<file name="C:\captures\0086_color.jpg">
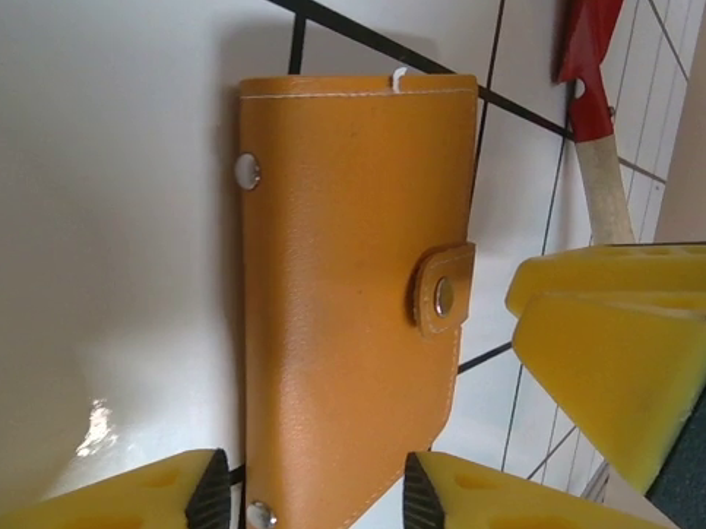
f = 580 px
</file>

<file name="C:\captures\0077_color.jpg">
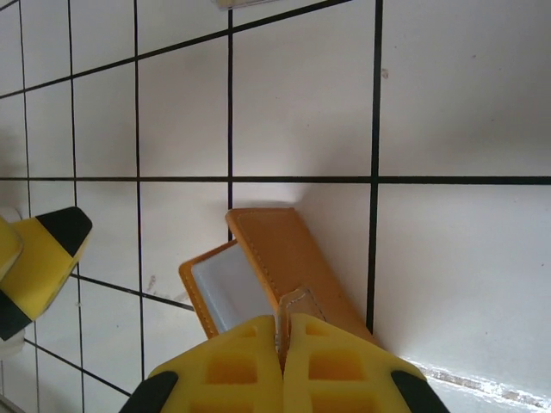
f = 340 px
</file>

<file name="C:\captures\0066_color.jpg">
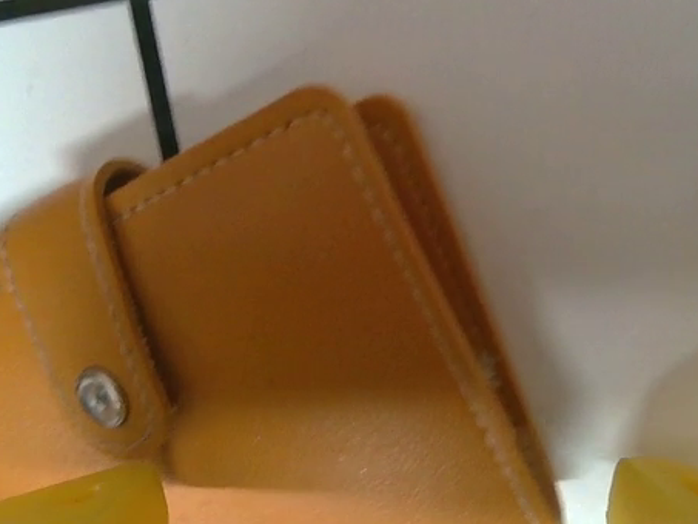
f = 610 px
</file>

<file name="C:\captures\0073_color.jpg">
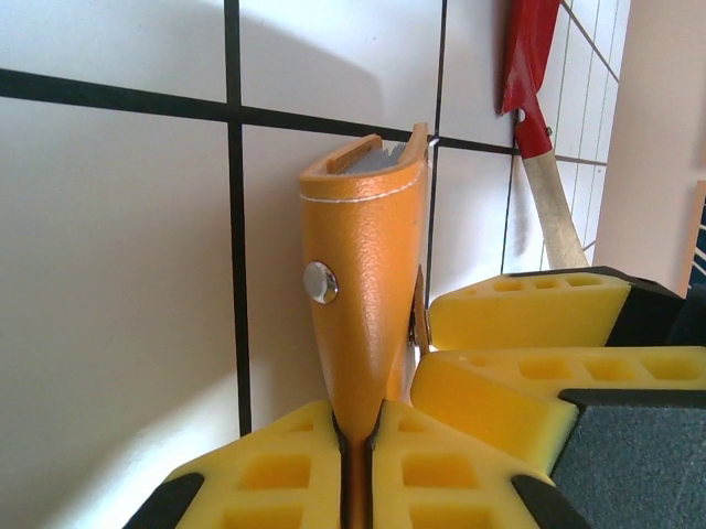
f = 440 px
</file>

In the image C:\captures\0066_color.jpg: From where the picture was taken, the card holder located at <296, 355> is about 9.1 centimeters away.
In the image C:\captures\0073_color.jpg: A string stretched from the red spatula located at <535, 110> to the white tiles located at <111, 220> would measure 22.7 centimeters.
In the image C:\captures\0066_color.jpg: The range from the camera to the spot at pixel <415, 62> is 8.8 centimeters.
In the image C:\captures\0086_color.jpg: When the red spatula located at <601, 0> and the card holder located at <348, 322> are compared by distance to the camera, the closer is the card holder.
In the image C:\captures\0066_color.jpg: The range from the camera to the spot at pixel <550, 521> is 9.1 centimeters.
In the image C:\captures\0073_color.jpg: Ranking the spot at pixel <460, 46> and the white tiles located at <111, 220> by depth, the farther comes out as the spot at pixel <460, 46>.
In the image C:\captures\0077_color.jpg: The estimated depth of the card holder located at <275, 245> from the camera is 15.9 centimeters.
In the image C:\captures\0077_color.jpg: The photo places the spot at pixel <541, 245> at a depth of 14.8 centimeters.
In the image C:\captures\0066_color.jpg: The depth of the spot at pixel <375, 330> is 8.7 centimeters.
